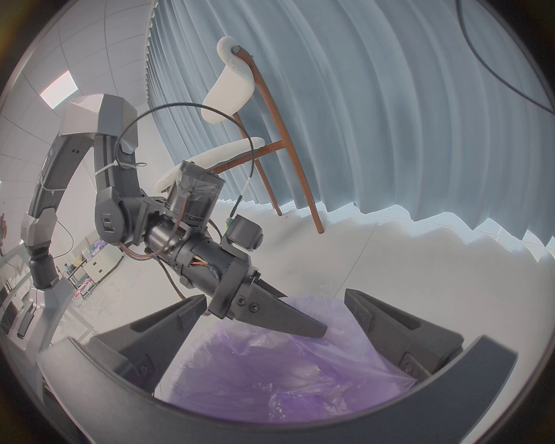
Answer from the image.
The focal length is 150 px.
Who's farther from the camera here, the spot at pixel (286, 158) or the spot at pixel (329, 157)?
The spot at pixel (286, 158).
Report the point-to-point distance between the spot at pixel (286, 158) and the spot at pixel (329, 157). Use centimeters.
My estimate is 22.1cm.
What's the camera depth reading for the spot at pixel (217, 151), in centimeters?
About 34.2cm.
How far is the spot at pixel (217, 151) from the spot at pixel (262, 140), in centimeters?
Somewhere around 17.2cm.
